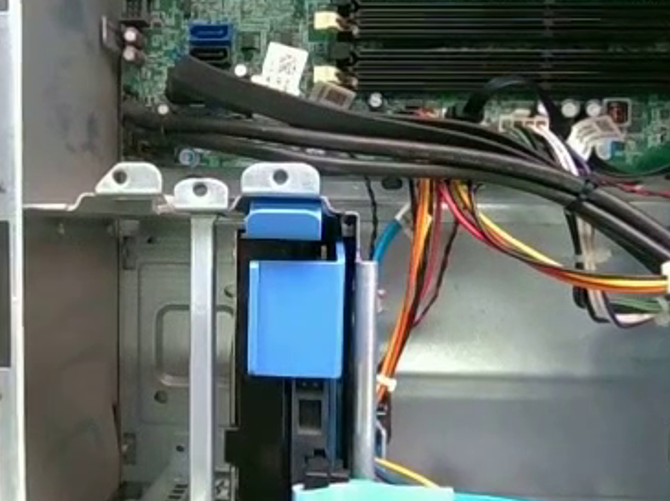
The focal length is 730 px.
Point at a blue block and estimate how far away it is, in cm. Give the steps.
Position in the image: (296, 296)
Opposite edges: (296, 261), (296, 377)
Apparent span = 377 − 261 = 116 px
True span ≈ 2.6 cm
Distance = focal length × true span / apparent span = 730 × 2.6 / 116 = 16.4 cm
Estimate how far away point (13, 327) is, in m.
0.158
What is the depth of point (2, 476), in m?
0.159
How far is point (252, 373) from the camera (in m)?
0.164
